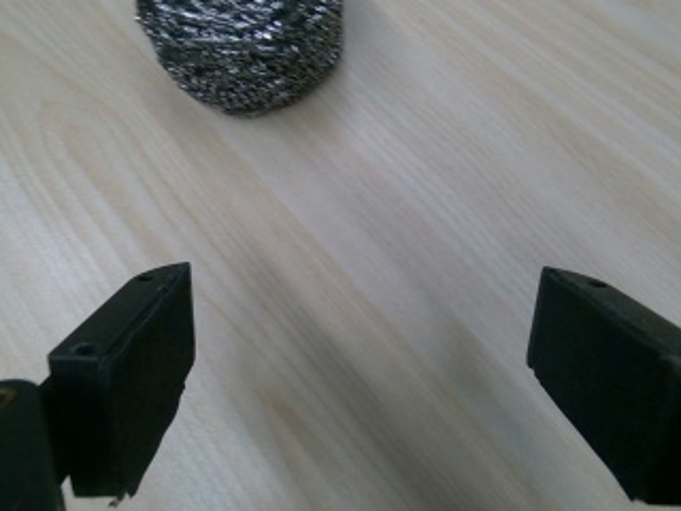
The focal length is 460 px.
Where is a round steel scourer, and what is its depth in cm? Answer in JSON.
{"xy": [250, 52], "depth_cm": 11.7}
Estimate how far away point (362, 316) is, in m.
0.130
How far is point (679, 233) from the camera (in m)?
0.130
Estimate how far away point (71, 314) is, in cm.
13.5
